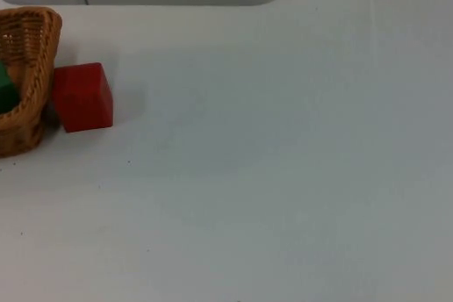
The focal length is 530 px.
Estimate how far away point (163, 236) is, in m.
0.479
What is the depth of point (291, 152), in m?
0.540
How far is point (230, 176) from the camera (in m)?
0.522
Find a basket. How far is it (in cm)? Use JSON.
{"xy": [25, 133], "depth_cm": 52.5}
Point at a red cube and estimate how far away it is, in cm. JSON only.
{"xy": [83, 97], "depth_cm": 53.7}
